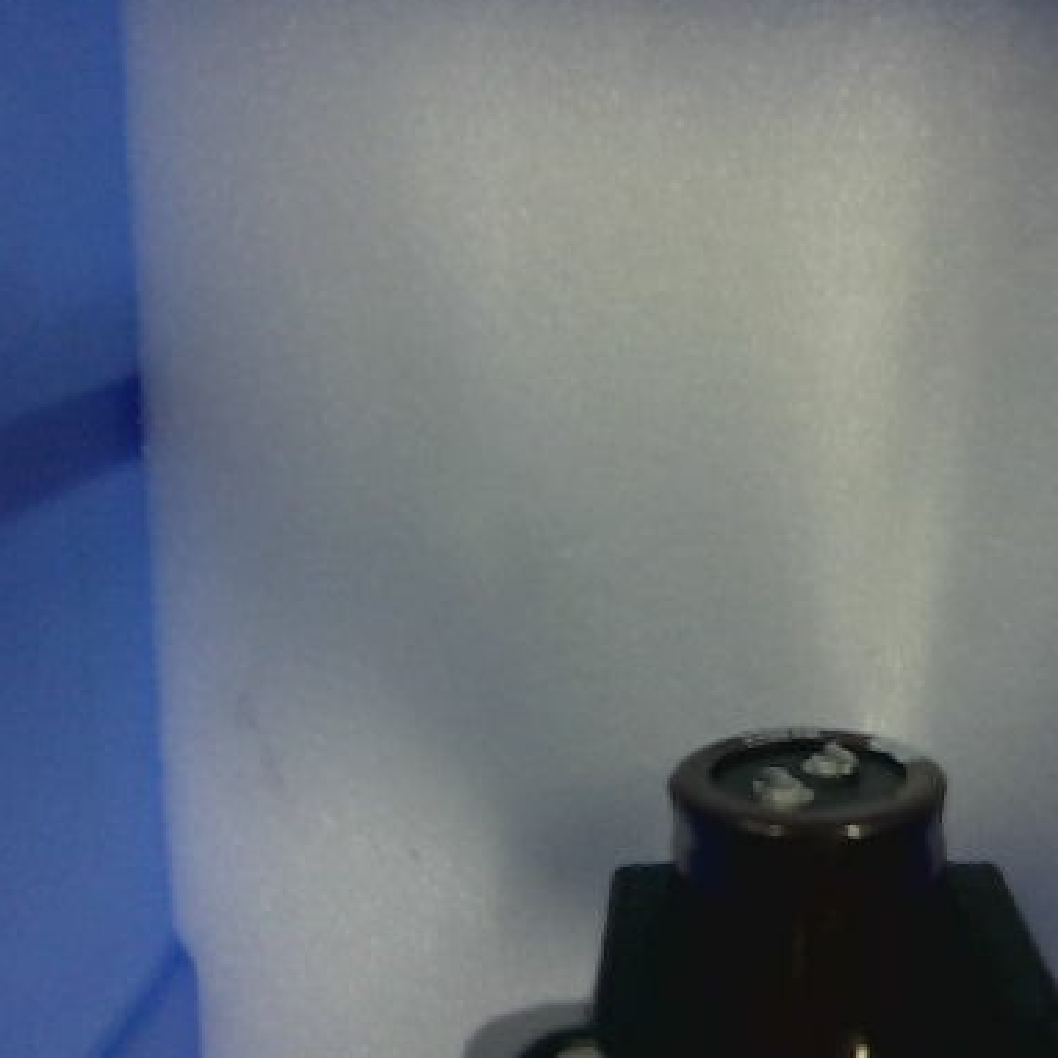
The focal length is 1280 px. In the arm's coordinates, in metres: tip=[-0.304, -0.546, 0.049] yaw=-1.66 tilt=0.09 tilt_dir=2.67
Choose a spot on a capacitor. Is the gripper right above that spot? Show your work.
Capacitor: at (807, 857)
Spot straight below the gripper: (800, 838)
Error right in the picture ≈ -0.001 m
Error up in the picture ≈ 0.027 m
Picture right, in the arm's axes = (cos(yaw), sin(yaw)) = (cos(-1.66), sin(-1.66)) = (-0.089, -0.996)
Picture up, in the arm's axes = (-sin(yaw), cos(yaw)) = (0.996, -0.089)
Move = error right * picture right + error up * picture up = -0.001 * (-0.089, -0.996) + 0.027 * (0.996, -0.089) = (0.027, -0.001) m
Goal = tip + move = (-0.304, -0.546) + (0.027, -0.001) = (-0.277, -0.547) m
Distance to move = sqrt(0.027^2 + (-0.001)^2) = 0.027 m
Lined up (within 0.02 m)? 0.027 >= 0.02, so no
